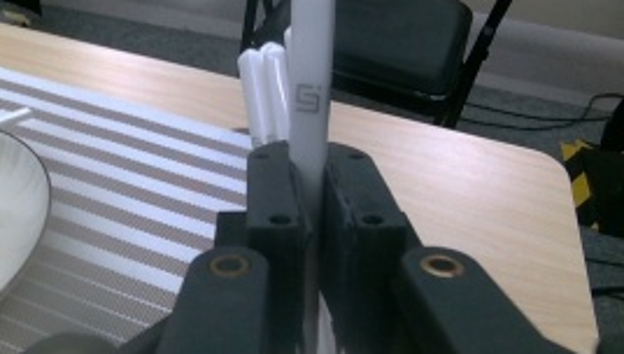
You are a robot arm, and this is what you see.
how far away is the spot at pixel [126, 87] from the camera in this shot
About 43.2 cm
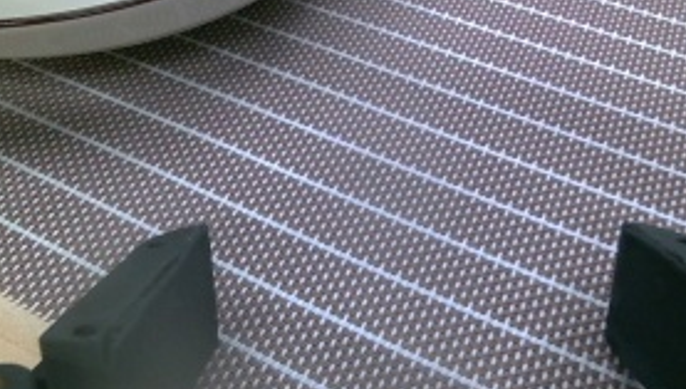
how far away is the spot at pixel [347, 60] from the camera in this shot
About 14.1 cm
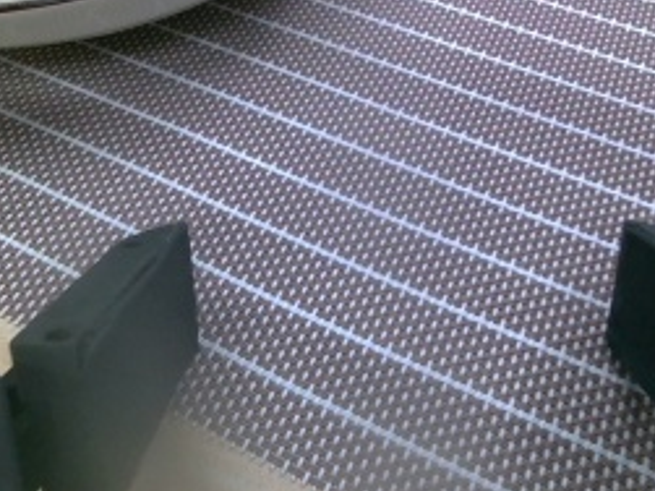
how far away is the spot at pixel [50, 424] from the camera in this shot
About 6.0 cm
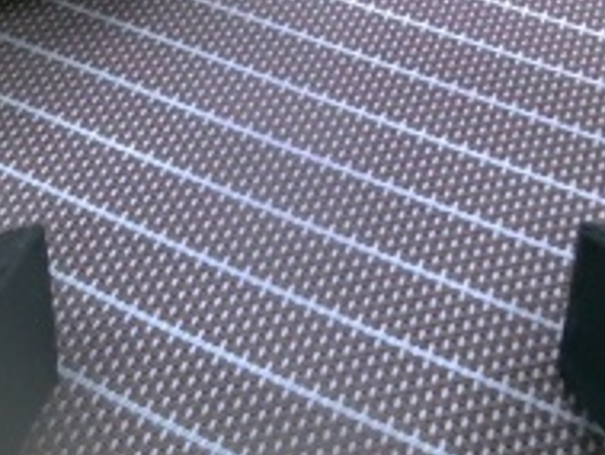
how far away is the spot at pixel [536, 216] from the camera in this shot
About 11.9 cm
